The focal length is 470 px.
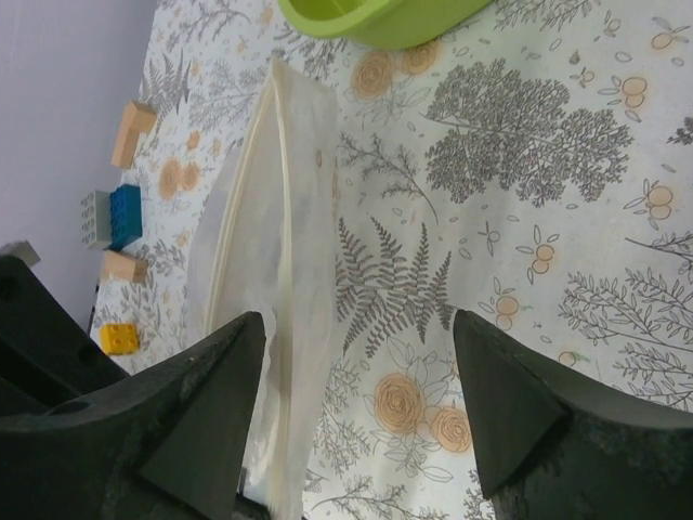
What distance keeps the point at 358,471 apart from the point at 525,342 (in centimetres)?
15.0

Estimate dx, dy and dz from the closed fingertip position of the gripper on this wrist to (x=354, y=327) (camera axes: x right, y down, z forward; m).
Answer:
(0.002, 0.029, 0.187)

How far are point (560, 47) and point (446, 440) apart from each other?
240 mm

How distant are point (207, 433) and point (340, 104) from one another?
0.314 meters

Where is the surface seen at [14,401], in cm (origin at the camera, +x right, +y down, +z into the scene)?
(-9.7, 4.1, 13.8)

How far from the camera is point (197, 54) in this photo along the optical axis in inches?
20.12

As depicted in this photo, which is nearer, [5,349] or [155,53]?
[5,349]

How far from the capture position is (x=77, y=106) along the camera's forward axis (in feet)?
2.043

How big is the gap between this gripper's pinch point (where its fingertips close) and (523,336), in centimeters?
14.8

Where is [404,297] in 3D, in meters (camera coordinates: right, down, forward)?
(0.039, 0.025, 0.312)

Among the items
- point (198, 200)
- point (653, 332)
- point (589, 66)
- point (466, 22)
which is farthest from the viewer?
point (198, 200)

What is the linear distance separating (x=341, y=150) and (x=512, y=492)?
302 mm

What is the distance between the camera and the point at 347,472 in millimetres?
328

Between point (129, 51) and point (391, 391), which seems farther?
point (129, 51)

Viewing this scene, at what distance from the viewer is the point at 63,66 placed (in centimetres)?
60.1

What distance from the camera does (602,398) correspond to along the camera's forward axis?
0.078m

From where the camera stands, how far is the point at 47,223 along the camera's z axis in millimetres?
625

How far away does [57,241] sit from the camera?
0.639 meters

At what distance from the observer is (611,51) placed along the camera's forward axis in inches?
9.63

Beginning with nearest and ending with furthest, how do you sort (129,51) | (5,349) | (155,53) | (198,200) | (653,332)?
(5,349), (653,332), (198,200), (155,53), (129,51)

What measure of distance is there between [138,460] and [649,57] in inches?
11.04

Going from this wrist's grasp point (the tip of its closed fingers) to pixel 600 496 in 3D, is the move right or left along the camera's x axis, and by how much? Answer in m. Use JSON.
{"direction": "right", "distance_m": 0.029}

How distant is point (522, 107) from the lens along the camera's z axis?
0.273 metres

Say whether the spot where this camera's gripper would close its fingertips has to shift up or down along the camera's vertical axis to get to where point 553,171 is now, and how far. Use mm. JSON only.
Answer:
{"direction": "up", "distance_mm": 69}

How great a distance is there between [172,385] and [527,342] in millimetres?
218

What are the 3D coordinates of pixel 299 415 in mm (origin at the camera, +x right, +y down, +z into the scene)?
(-15, 49, 147)

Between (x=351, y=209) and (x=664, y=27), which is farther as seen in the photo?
(x=351, y=209)
